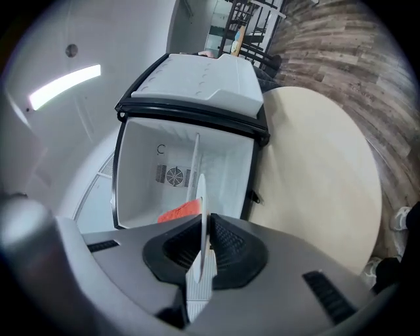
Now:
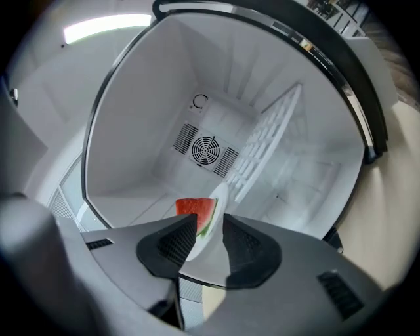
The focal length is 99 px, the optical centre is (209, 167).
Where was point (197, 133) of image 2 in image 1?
[167, 168]
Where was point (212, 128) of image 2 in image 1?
[173, 162]
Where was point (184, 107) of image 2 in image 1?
[154, 156]
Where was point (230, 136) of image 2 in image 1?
[185, 163]
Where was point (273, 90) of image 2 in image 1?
[191, 136]
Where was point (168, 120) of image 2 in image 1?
[148, 166]
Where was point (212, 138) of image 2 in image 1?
[175, 168]
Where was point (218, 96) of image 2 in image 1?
[170, 142]
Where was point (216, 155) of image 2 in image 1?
[181, 177]
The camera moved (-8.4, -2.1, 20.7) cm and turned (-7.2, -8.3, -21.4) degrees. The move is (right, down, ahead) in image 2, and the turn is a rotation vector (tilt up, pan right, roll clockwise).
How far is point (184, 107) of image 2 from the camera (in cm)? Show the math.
In image 1: (154, 156)
Lens distortion: too large to triangulate
Depth ≈ 27.1 cm
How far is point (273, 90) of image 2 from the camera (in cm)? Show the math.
In image 1: (191, 136)
Lens distortion: too large to triangulate
Depth ≈ 14.2 cm
